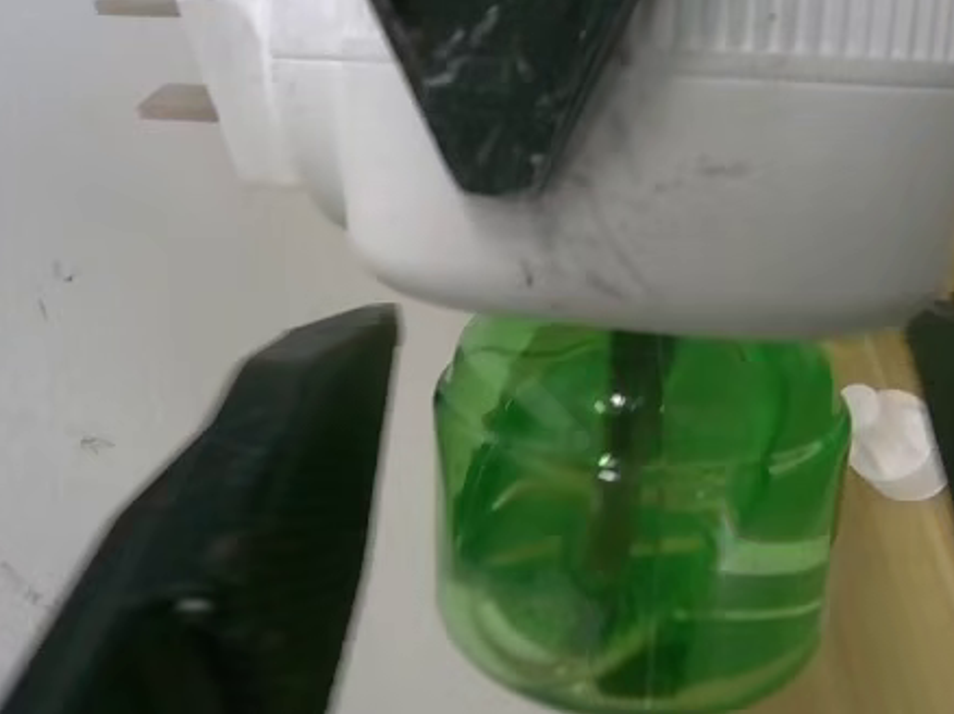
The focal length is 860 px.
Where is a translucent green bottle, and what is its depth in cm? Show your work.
Location: (641, 486)
Edges: (442, 508), (830, 541)
Size in pixels = √((830 - 442)² + (541 - 508)²) = 389 px
Real size ≈ 4.3 cm
Distance = focal length × real size / size in pixels = 860 × 4.3 / 389 = 9.5 cm
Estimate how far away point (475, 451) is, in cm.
9.3
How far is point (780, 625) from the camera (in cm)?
9.2
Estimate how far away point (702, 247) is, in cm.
6.1
